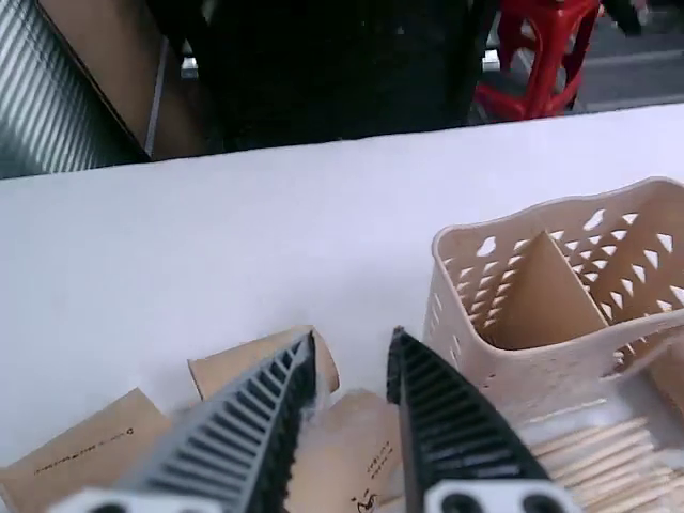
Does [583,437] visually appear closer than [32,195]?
Yes

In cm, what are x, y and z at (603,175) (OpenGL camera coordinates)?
(24.5, 6.8, -44.0)

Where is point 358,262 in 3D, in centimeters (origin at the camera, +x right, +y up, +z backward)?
(2.3, -0.9, -40.9)

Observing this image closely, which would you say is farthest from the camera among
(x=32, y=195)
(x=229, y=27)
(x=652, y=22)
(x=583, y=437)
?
(x=652, y=22)

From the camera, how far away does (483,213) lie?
426 mm

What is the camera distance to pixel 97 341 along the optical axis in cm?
37.8

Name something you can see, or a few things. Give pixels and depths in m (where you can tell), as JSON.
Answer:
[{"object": "red stool", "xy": [545, 53], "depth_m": 1.063}, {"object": "basket", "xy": [556, 289]}]

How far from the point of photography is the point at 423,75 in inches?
27.12

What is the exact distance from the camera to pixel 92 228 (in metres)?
0.43

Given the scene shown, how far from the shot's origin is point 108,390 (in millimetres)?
359

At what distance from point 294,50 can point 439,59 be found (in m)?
0.20

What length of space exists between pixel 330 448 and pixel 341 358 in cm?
6.5

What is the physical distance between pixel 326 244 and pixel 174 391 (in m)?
0.17

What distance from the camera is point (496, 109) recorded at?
4.055 ft

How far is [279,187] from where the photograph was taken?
0.45 m

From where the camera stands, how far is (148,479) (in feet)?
0.27

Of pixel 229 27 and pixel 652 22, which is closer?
pixel 229 27

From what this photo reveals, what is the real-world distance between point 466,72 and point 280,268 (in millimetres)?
451
